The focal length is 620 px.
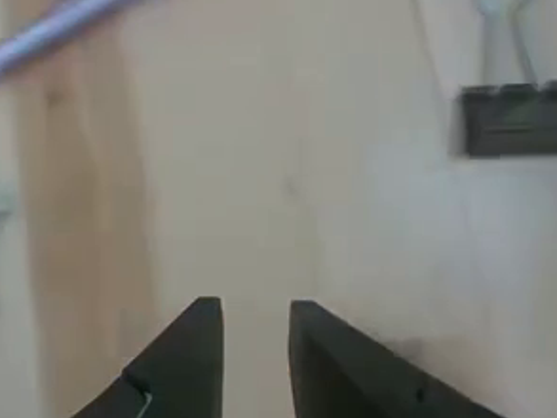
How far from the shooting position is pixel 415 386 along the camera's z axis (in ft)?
0.24

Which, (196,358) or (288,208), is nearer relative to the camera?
(196,358)

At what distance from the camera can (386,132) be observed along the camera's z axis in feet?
0.64

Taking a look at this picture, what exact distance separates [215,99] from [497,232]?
0.306 ft

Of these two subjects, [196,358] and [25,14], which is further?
[25,14]

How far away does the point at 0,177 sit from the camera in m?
0.19

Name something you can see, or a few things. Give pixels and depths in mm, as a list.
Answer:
- pink pen (16, 42): 194 mm

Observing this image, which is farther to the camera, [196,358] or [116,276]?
[116,276]

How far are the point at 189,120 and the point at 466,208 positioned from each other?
0.288 ft

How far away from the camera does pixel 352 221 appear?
190mm

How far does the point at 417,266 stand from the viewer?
0.618 ft

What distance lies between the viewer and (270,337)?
0.605 ft

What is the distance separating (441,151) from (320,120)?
3.7 cm

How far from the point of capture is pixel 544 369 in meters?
0.18

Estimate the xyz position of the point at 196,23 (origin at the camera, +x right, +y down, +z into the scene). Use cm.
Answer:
(-2.7, -6.0, 19.8)

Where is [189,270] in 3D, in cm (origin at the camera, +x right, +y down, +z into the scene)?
(-2.8, 1.9, 18.7)

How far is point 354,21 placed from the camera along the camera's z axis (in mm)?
199

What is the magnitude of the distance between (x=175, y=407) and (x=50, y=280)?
13.5cm
